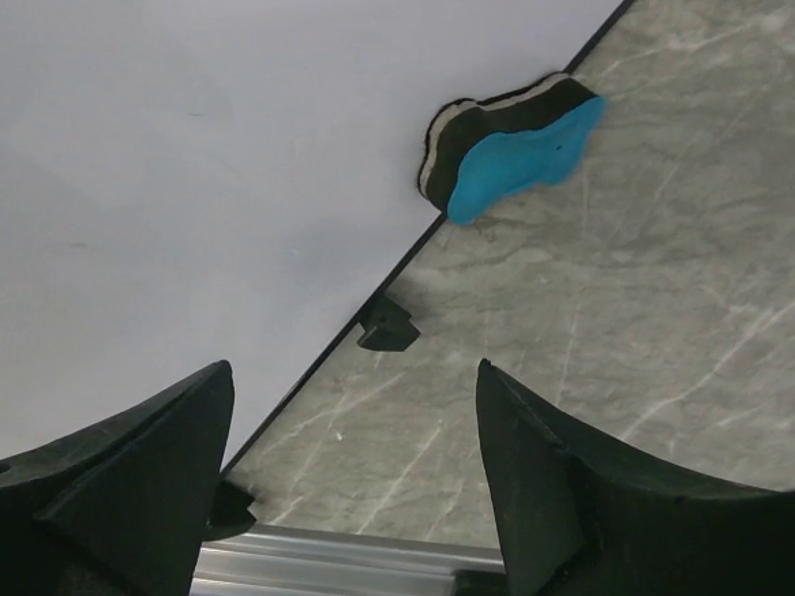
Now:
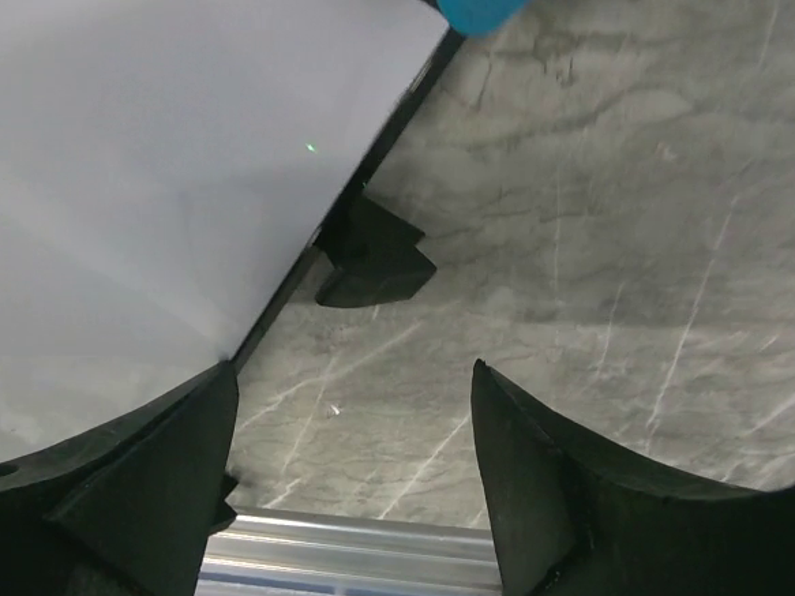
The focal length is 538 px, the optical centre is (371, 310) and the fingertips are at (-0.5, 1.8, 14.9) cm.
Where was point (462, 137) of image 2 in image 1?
[436, 263]
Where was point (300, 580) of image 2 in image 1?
out of view
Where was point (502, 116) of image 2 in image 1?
[458, 254]
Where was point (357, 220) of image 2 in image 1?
[380, 304]
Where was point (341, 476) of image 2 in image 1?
[334, 494]
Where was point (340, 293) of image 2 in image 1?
[370, 341]
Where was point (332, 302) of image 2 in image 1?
[366, 345]
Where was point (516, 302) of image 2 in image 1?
[462, 360]
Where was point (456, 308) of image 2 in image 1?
[426, 364]
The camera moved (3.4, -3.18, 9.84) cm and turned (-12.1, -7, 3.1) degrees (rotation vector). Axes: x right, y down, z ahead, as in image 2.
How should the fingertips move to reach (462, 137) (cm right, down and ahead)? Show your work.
Same point in image 1: (436, 263)
Lens distortion: small
Without the rotation = (436, 263) rotated by (12.1, 7, -3.1) degrees = (503, 136)
Disparity in x = 503 - 462 = 41 px
Pixels from centre = 503 - 371 = 132 px
Depth = (focal length * move right - pixels from centre * move ahead) / disparity = (538 * 3.4 - 132 * 9.84) / 41 = (1829.2 - 1298.88) / 41 = 530.32 / 41 = 12.9 cm
Right of the camera = (x - centre x) * depth / focal length = (462 - 371) * 12.9 / 538 = 2.2 cm
Down from the camera = (y - centre y) * depth / focal length = (137 - 310) * 12.9 / 538 = -4.1 cm
From the fingertips = (right, down, depth) - fingertips = (2.2, -4.1, 12.9) - (-0.5, 1.8, 14.9) = (2.7, -5.9, -2.0) cm
Is that point where the fingertips would close? no
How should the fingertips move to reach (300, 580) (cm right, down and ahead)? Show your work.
Same point in image 1: out of view, so can't triangulate
Depth by eye: about 28.8 cm
Right of the camera = (x - centre x) * depth / focal length = (300 - 371) * 28.8 / 538 = -3.8 cm
Down from the camera = (y - centre y) * depth / focal length = (580 - 310) * 28.8 / 538 = 14.5 cm
From the fingertips = (right, down, depth) - fingertips = (-3.8, 14.5, 28.8) - (-0.5, 1.8, 14.9) = (-3.3, 12.7, 13.9) cm
Is that point where the fingertips would close? no
